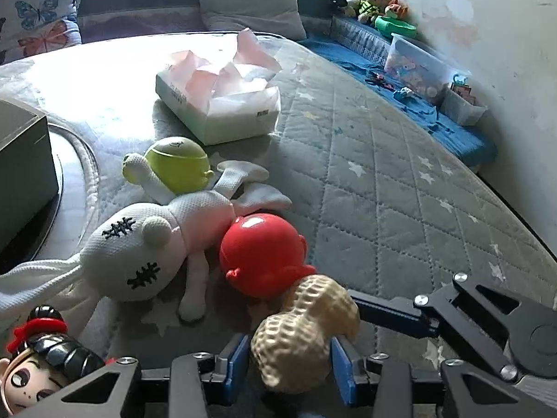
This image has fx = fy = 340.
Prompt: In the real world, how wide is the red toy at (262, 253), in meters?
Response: Somewhere near 0.05 m.

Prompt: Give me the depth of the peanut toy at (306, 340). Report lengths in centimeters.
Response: Maybe 15 cm.

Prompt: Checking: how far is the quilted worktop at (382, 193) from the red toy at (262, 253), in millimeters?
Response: I'd say 192 mm.

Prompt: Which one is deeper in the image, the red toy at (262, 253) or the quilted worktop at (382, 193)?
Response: The quilted worktop.

